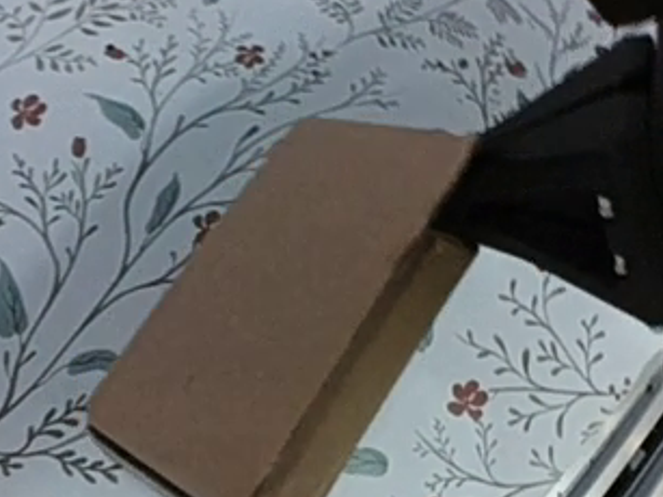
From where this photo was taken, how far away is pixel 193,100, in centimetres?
It's 32.1 cm away.
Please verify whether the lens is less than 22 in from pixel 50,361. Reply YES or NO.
YES
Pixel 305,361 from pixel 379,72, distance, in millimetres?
Roughly 225 mm in a straight line.
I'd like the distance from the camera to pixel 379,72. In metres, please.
Somewhere near 0.353 m.
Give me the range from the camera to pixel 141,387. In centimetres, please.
Estimated at 17.3 cm.
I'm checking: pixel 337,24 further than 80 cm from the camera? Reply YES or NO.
NO
